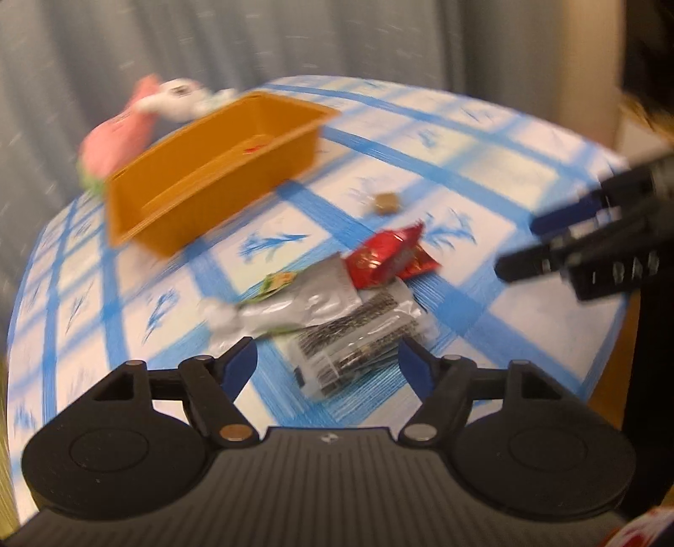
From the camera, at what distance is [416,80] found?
3.481 ft

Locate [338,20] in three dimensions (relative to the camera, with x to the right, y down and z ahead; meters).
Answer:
(0.032, -0.794, 0.787)

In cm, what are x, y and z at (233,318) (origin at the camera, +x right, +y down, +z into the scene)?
(-6.4, 3.5, 20.3)

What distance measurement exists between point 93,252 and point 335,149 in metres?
0.367

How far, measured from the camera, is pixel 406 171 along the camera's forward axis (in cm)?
31.0

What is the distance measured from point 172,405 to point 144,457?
0.163 metres

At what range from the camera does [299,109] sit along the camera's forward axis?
1.142ft

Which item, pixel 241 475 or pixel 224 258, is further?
pixel 224 258

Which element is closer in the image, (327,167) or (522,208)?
(522,208)

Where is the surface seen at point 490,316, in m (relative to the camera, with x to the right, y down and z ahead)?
(0.104, 0.032, 0.182)

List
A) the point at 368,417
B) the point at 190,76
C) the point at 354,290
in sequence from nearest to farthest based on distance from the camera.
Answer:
1. the point at 368,417
2. the point at 354,290
3. the point at 190,76

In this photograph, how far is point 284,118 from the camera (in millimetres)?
385

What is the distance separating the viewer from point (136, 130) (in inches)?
18.16

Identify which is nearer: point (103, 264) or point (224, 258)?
point (224, 258)

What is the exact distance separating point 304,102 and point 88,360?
1.228 feet

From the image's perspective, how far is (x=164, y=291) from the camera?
0.269 m

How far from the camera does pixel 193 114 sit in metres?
0.486

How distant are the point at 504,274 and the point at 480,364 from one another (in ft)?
0.179

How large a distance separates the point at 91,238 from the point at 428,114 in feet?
1.793

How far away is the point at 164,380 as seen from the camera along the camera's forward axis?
0.267 feet

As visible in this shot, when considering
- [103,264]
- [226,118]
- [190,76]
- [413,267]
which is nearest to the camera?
[413,267]

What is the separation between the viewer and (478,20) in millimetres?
888

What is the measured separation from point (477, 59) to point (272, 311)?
1.456m
